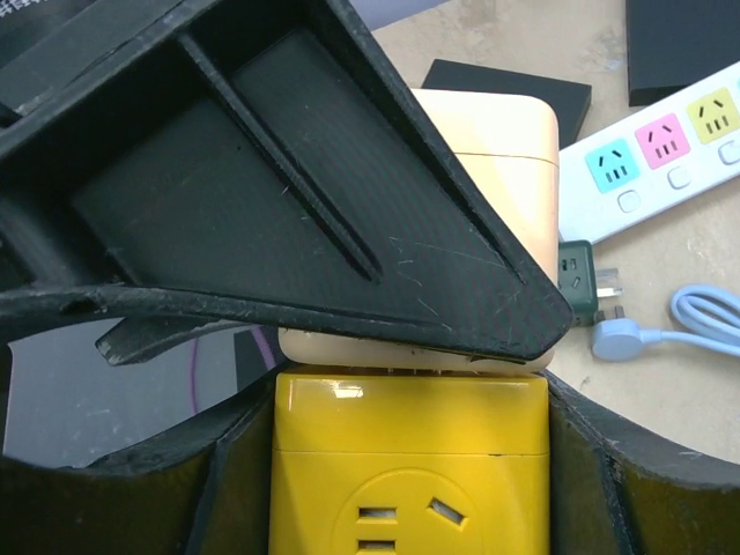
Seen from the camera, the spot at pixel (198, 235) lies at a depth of 3.4 in.
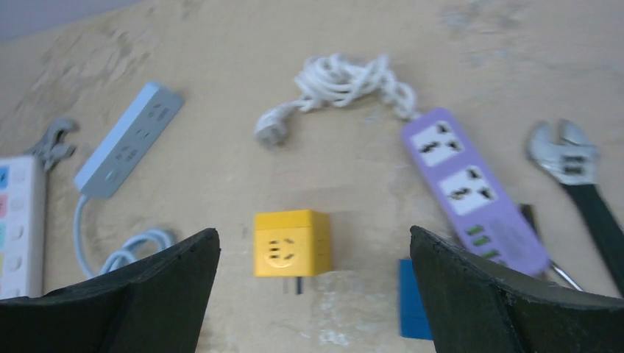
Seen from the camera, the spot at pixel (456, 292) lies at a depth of 3.9 in.
